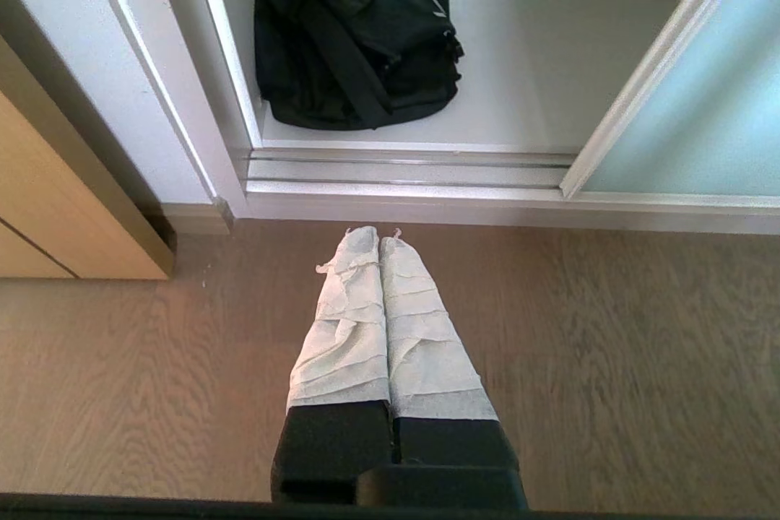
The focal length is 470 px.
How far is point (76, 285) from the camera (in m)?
0.787
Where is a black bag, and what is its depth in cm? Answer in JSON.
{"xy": [355, 56], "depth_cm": 70.5}
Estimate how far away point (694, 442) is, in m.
0.654
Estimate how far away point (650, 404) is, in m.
0.678
